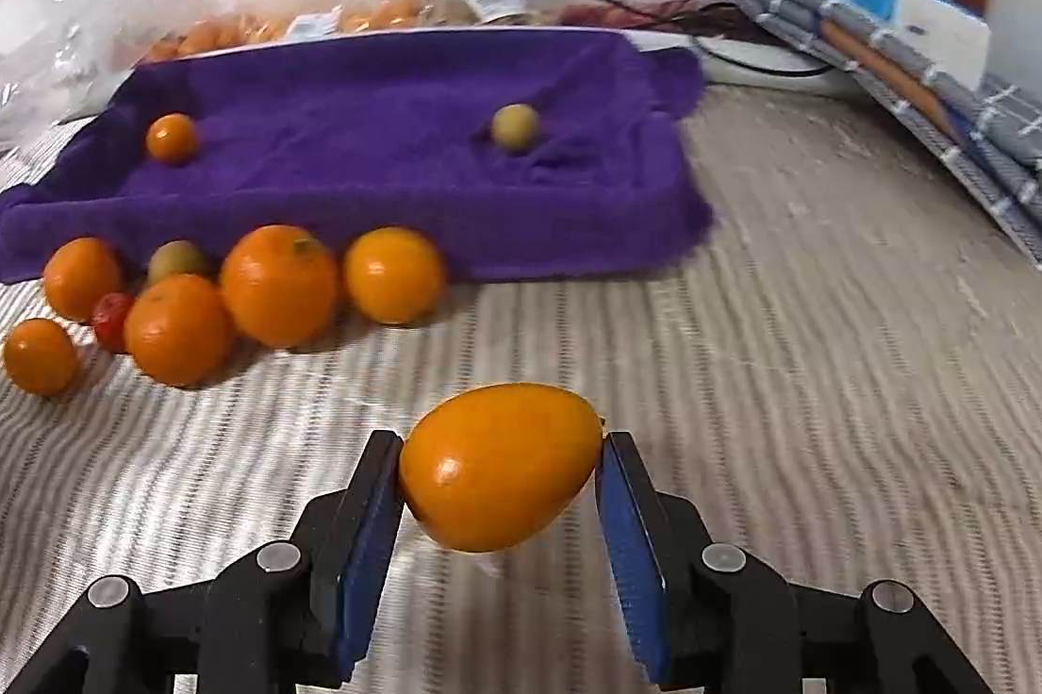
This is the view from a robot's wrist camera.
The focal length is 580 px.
> If this image were mirrored left-to-right, would the small yellow fruit at (513, 127) then be to the right or left of the yellow-green fruit at (172, 259)?
left
> In a horizontally flipped copy of this photo, which side would the small yellow fruit at (513, 127) be on compared with the yellow-green fruit at (172, 259), right or left?
left
> The purple towel at (345, 136) sits toward which compass direction, west or east, if this photo was taken with the camera level and looking south?
east
> Suppose the image is mirrored top-to-bottom; is the yellow-green fruit at (172, 259) then positioned lower in it than the small yellow fruit at (513, 127)?
no
> In standard image coordinates, where y grows downward, which of the small yellow fruit at (513, 127) or the yellow-green fruit at (172, 259) has the larger y value?
the yellow-green fruit
